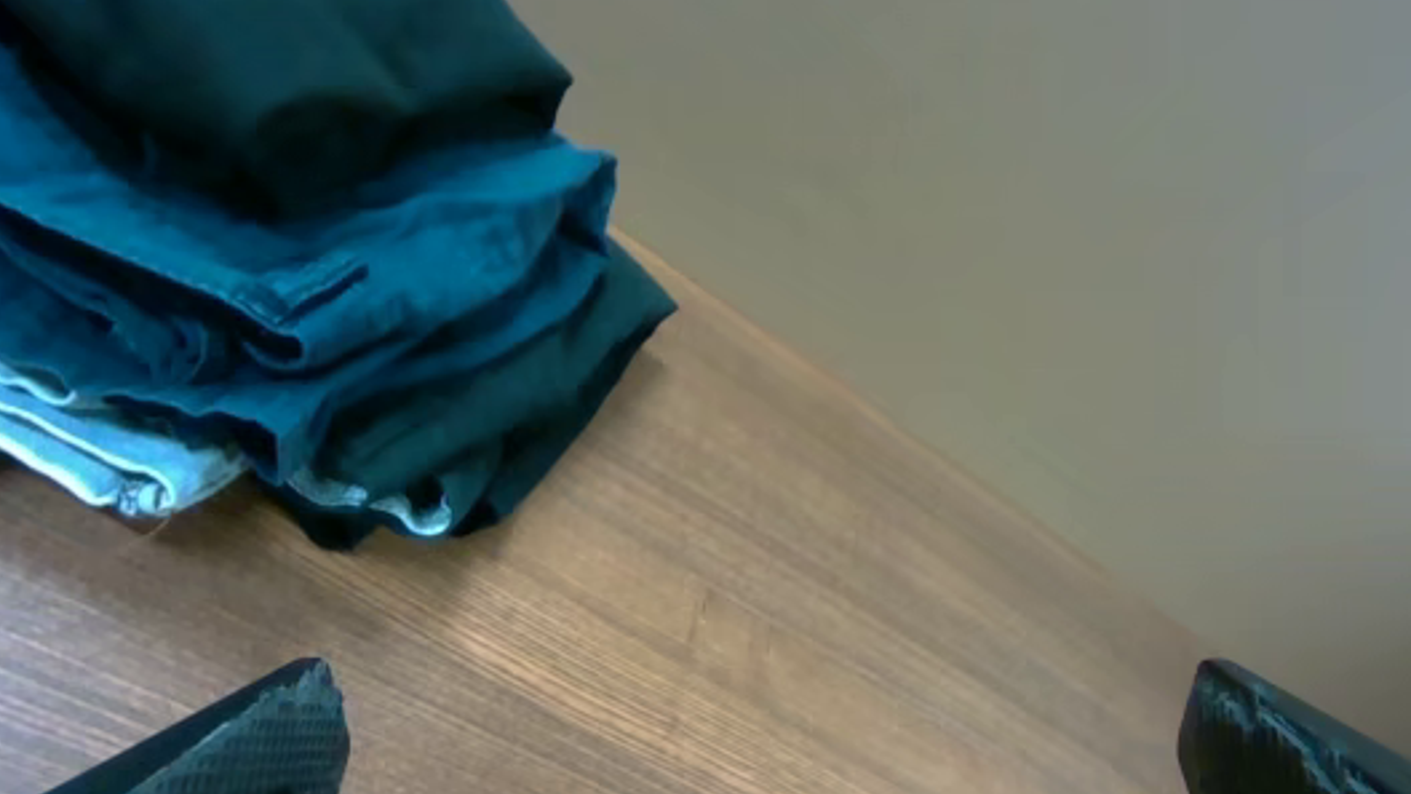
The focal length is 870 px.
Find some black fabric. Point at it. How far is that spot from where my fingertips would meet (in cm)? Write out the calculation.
Where the fingertips would meet: at (761, 704), depth: about 9.5 cm
Black fabric: at (263, 49), depth: about 21.8 cm
Forward = object depth - fingertip depth = 21.8 - 9.5 = 12.3 cm
Right of the fingertips: about -12.8 cm
Down from the fingertips: about -12.2 cm
Total distance = sqrt(forward^2 + right^2 + down^2) = sqrt(12.3^2 + (-12.8)^2 + (-12.2)^2) = 21.5 cm
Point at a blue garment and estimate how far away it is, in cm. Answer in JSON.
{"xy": [231, 324], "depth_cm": 21.5}
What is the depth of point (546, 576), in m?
0.344
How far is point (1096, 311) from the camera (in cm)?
60.6
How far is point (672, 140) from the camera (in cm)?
57.6
